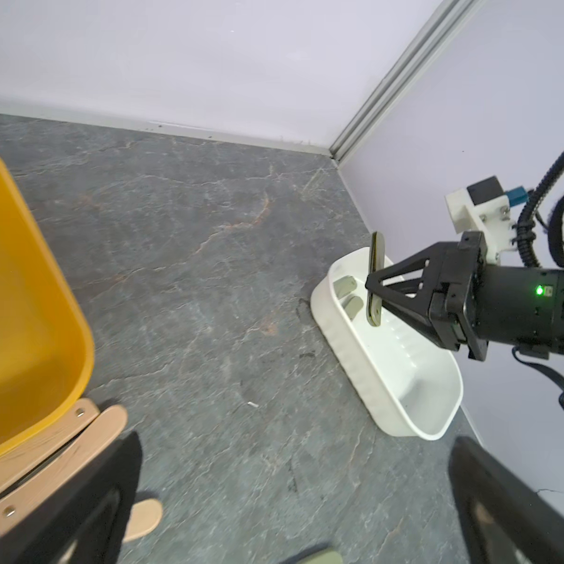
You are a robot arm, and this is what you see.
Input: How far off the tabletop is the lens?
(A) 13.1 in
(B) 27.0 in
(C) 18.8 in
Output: A
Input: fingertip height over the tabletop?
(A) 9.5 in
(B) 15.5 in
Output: A
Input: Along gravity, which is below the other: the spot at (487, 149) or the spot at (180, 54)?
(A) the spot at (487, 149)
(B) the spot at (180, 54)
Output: B
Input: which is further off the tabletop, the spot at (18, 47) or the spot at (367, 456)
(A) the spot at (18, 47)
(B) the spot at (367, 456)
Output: A
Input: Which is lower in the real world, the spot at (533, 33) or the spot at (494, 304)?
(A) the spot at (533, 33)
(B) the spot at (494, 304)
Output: B
